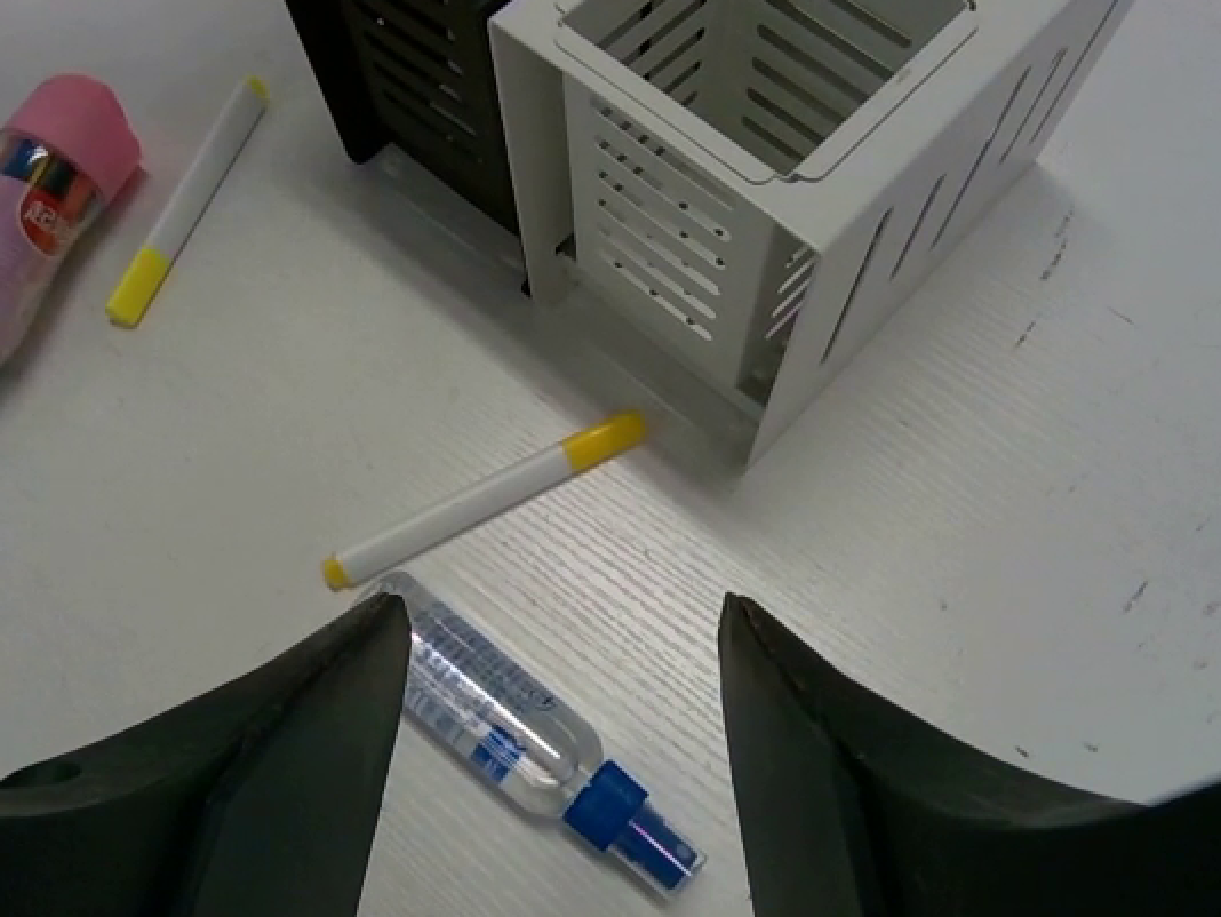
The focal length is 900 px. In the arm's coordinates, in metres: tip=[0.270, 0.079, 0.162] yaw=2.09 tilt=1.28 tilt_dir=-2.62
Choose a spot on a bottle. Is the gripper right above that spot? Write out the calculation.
Bottle: pixel (469, 694)
Where the gripper would land: (589, 740)
Offset right in the image ~ -0.037 m
Offset up in the image ~ 0.014 m
Image right, in the arm's axes = (cos(yaw), sin(yaw)) = (cos(2.09), sin(2.09)) = (-0.496, 0.868)
Image up, in the arm's axes = (-sin(yaw), cos(yaw)) = (-0.868, -0.496)
Move = offset right * image right + offset up * image up = -0.037 * (-0.496, 0.868) + 0.014 * (-0.868, -0.496) = (0.006, -0.039) m
Target = tip + move = (0.270, 0.079) + (0.006, -0.039) = (0.276, 0.040) m
Distance to move = sqrt(0.006**2 + (-0.039)**2) = 0.039 m
Lined up (within 0.02 m)? 0.039 >= 0.02, so no
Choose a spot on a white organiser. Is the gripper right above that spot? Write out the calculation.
White organiser: pixel (881, 92)
Where the gripper would land: (589, 740)
Offset right in the image ~ 0.074 m
Offset up in the image ~ 0.135 m
Image right, in the arm's axes = (cos(yaw), sin(yaw)) = (cos(2.09), sin(2.09)) = (-0.496, 0.868)
Image up, in the arm's axes = (-sin(yaw), cos(yaw)) = (-0.868, -0.496)
Move = offset right * image right + offset up * image up = 0.074 * (-0.496, 0.868) + 0.135 * (-0.868, -0.496) = (-0.154, -0.003) m
Target = tip + move = (0.270, 0.079) + (-0.154, -0.003) = (0.116, 0.076) m
Distance to move = sqrt((-0.154)**2 + (-0.003)**2) = 0.154 m
Lined up (within 0.02 m)? 0.154 >= 0.02, so no
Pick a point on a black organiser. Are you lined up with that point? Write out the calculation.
Black organiser: pixel (394, 26)
Where the gripper would land: (589, 740)
Offset right in the image ~ -0.062 m
Offset up in the image ~ 0.218 m
Image right, in the arm's axes = (cos(yaw), sin(yaw)) = (cos(2.09), sin(2.09)) = (-0.496, 0.868)
Image up, in the arm's axes = (-sin(yaw), cos(yaw)) = (-0.868, -0.496)
Move = offset right * image right + offset up * image up = -0.062 * (-0.496, 0.868) + 0.218 * (-0.868, -0.496) = (-0.158, -0.162) m
Target = tip + move = (0.270, 0.079) + (-0.158, -0.162) = (0.112, -0.083) m
Distance to move = sqrt((-0.158)**2 + (-0.162)**2) = 0.226 m
Lined up (within 0.02 m)? 0.226 >= 0.02, so no
